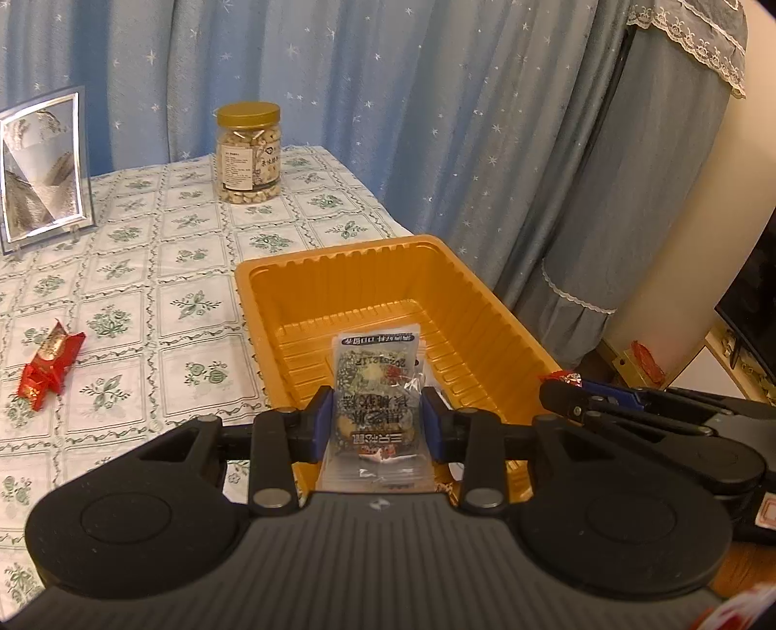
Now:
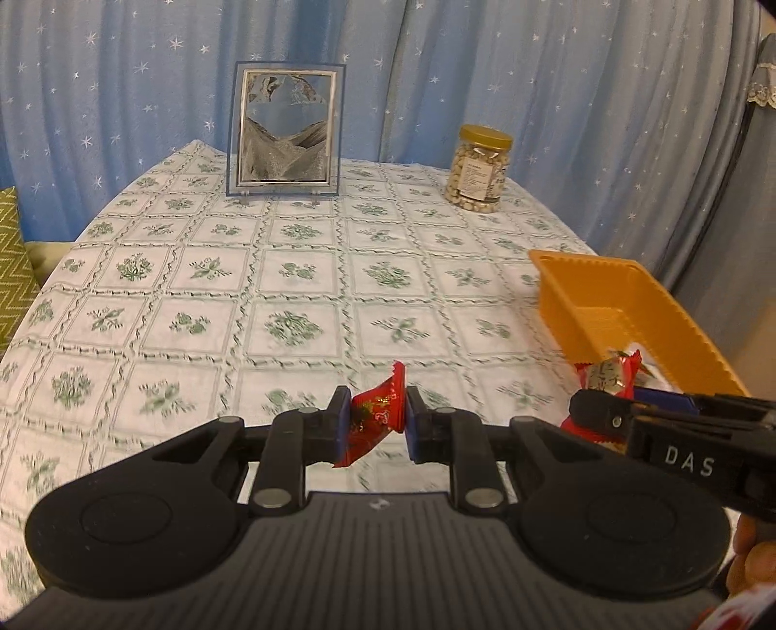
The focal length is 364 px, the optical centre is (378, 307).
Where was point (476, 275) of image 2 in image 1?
[206, 297]
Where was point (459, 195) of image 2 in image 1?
[225, 189]
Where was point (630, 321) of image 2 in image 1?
[428, 315]
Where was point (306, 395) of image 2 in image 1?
[27, 479]
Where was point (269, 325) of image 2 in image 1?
[7, 406]
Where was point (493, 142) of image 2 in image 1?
[256, 120]
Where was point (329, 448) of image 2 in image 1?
on the gripper
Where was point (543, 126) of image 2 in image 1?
[363, 80]
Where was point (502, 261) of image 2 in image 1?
hidden
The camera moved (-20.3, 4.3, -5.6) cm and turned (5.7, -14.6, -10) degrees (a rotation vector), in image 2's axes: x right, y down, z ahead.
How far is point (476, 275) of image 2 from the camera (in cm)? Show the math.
In image 1: (206, 297)
Lens distortion: too large to triangulate
Depth by eye ≈ 43.4 cm
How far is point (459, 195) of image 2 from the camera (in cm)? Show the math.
In image 1: (225, 189)
Lens distortion: too large to triangulate
Depth by eye ≈ 59.0 cm
